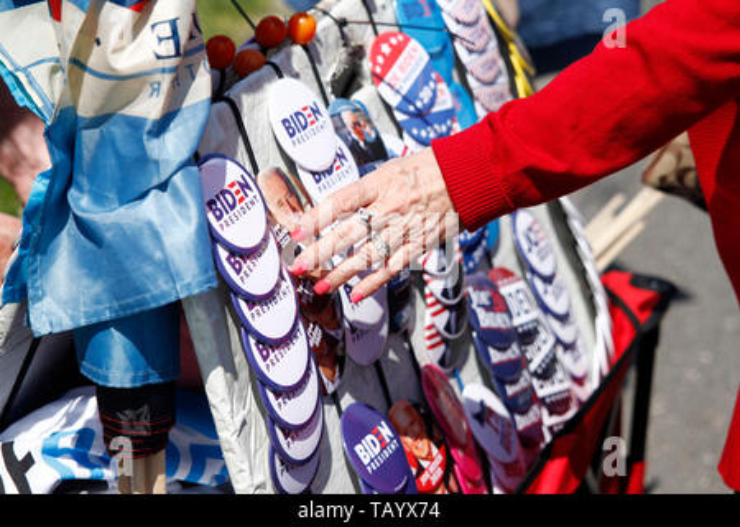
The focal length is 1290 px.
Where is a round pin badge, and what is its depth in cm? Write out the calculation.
Position in the image: (232, 205)
Edges: (212, 153), (250, 252)
Size in pixels = sqrt((250 - 212)^2 + (252 - 153)^2) = 106 px
Real size: about 6.3 cm
Depth = focal length * real size / size in pixels = 1290 * 6.3 / 106 = 76.7 cm
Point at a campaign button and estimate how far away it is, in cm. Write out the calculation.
Position in the image: (449, 414)
Edges: (426, 364), (477, 478)
Size in pixels = sqrt((477 - 426)^2 + (478 - 364)^2) = 125 px
Real size: about 9.1 cm
Depth = focal length * real size / size in pixels = 1290 * 9.1 / 125 = 93.9 cm
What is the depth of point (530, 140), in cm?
74.8
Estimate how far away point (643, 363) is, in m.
1.168
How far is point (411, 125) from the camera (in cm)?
95.7
